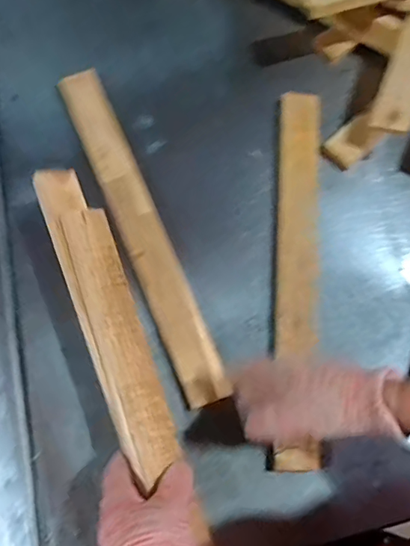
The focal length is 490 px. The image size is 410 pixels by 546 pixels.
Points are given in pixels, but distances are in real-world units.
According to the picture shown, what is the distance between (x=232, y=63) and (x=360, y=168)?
0.256 metres

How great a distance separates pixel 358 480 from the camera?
55.8 cm

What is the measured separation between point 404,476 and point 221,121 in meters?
0.527

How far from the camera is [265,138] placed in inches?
27.87

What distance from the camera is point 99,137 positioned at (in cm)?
69.8

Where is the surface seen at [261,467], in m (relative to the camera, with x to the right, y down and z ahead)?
(0.065, 0.223, 0.569)

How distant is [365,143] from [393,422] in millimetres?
424

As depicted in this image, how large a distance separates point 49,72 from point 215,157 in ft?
0.948

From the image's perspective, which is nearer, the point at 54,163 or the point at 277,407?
the point at 277,407

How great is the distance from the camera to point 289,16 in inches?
30.41

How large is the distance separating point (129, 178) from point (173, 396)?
298 millimetres

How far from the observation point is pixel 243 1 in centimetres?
79.7

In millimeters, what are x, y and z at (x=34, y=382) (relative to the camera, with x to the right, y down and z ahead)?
(-204, 131, 594)

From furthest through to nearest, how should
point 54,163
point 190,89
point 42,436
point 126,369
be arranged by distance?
1. point 190,89
2. point 54,163
3. point 42,436
4. point 126,369

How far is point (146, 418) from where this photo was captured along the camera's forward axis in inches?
19.86

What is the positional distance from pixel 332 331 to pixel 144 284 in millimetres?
240

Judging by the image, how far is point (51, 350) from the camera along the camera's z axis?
1.988 feet

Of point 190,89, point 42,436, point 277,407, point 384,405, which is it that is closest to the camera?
point 384,405

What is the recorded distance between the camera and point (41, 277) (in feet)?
2.067

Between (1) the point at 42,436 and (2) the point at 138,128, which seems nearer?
(1) the point at 42,436

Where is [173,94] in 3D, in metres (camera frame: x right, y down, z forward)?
(-0.047, -0.269, 0.743)

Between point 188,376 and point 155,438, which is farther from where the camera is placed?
point 188,376

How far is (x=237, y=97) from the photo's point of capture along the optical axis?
0.737 meters
